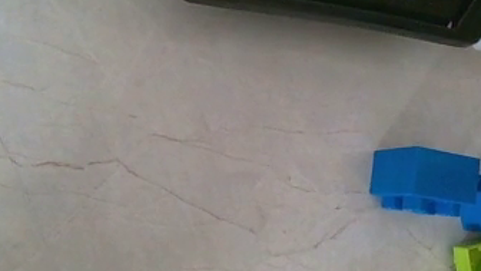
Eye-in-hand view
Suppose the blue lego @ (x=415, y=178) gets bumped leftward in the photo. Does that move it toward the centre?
Yes.
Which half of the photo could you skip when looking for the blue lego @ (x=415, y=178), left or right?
Left.
